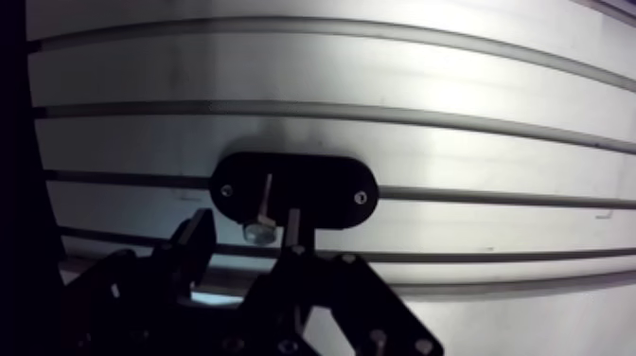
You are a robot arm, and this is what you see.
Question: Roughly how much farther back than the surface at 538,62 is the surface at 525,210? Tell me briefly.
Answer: Close to 37 mm.

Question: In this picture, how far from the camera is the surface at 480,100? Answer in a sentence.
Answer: The depth is 203 mm.

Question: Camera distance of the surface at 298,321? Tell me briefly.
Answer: Looks like 112 mm.

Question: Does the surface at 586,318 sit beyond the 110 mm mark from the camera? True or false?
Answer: true

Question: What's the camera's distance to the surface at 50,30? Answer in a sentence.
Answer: It's roughly 184 mm from the lens.

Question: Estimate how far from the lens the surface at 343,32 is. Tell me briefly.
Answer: 195 mm, roughly.

